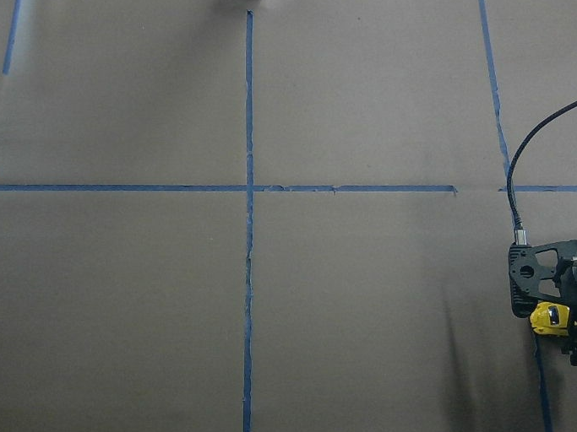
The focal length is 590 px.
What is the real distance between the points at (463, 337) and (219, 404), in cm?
34.9
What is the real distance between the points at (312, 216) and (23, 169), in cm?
44.7
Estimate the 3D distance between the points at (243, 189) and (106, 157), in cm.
22.1
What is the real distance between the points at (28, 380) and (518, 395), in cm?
65.6
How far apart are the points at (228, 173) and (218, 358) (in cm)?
28.4
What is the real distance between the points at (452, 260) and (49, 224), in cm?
59.4
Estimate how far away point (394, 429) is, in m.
0.776
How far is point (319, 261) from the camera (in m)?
0.857
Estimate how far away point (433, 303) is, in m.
0.833
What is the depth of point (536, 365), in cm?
80.4
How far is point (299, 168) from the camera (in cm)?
90.6
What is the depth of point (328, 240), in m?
0.866
